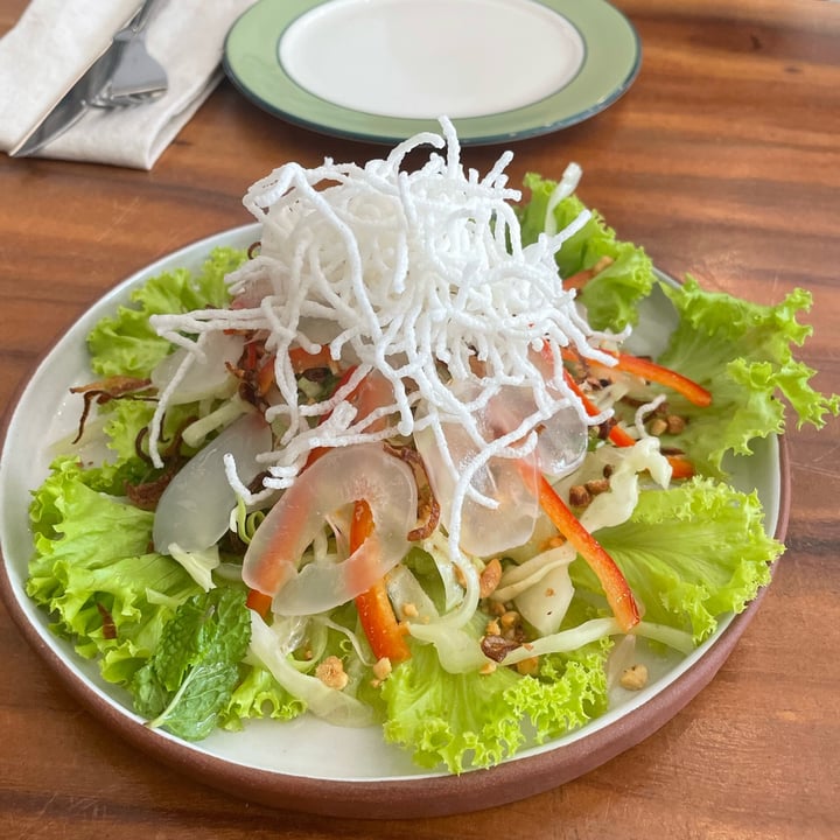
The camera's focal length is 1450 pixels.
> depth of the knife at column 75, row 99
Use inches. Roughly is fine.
29 in
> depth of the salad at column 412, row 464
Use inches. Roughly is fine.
19 in
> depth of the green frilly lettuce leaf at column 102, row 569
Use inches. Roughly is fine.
19 in
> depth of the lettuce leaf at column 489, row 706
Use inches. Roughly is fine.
18 in
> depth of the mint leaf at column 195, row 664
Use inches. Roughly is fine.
18 in
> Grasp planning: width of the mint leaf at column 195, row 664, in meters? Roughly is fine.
0.03 m
